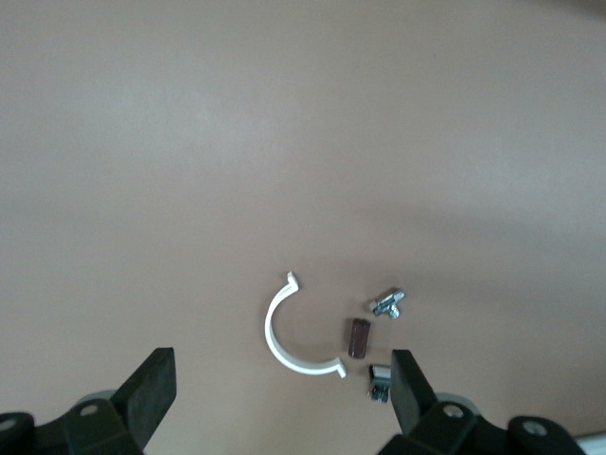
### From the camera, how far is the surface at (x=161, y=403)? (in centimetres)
13.9 centimetres

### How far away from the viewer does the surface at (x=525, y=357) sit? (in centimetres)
62.9 centimetres

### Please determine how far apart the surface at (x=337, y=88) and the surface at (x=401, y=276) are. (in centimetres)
31.7 centimetres

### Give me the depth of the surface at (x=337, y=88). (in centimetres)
56.0 centimetres

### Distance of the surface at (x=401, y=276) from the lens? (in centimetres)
60.9 centimetres

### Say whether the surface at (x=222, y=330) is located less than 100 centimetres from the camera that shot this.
yes

